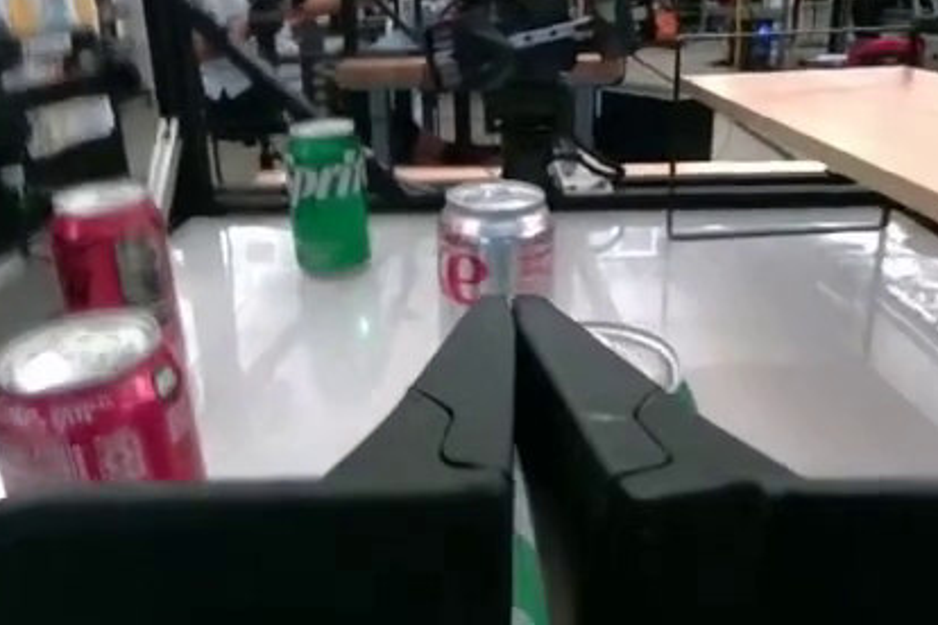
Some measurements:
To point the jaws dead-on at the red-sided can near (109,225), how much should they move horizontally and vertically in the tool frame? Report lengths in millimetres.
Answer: To center the red-sided can near (109,225) on the tool axis, the gripper moves 203 mm to the left and 98 mm down.
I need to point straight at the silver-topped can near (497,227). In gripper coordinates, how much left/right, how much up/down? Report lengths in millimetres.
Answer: The gripper should go 19 mm to the right and 85 mm down.
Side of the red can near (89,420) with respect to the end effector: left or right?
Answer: The red can near (89,420)? left.
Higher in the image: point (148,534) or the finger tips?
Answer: The finger tips are higher in the image.
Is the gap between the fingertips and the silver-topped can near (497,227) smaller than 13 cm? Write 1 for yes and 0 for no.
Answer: 0
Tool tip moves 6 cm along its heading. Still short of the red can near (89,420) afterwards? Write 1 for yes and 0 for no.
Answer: 1
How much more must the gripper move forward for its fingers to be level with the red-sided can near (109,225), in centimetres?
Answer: Close to 30.0 cm.
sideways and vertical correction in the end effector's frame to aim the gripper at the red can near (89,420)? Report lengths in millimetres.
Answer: To center the red can near (89,420) on the tool axis, the gripper moves 124 mm to the left and 89 mm down.
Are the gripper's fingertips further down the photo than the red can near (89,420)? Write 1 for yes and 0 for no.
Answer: 0.
